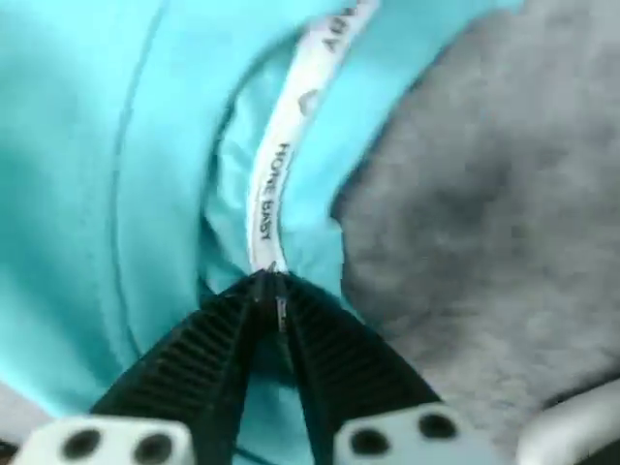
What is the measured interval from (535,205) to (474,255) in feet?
0.065

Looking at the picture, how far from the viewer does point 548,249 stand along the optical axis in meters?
0.114

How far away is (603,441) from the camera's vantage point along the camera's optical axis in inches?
5.24

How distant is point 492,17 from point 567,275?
72mm

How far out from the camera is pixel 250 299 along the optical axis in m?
0.115

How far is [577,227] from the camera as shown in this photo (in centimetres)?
10.9

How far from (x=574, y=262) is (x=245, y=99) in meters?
0.093

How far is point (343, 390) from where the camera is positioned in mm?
88

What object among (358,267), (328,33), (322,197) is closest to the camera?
(328,33)

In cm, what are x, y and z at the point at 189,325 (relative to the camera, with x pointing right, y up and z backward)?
(-2.8, -2.4, -10.6)

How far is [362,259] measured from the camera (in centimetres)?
12.5

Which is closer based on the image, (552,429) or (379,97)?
(379,97)

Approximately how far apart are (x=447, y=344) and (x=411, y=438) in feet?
0.238

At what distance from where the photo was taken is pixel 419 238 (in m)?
0.118

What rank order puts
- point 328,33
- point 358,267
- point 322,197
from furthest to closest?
1. point 358,267
2. point 322,197
3. point 328,33

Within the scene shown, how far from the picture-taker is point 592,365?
0.448ft

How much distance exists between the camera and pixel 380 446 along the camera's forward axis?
7.5 cm

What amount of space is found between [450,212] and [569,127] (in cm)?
3.1

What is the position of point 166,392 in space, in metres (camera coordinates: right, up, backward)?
(-0.027, -0.033, -0.088)

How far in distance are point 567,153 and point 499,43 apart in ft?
0.100

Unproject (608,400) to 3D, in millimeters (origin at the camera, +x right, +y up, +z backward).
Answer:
(93, -53, -134)

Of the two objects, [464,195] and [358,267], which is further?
[358,267]
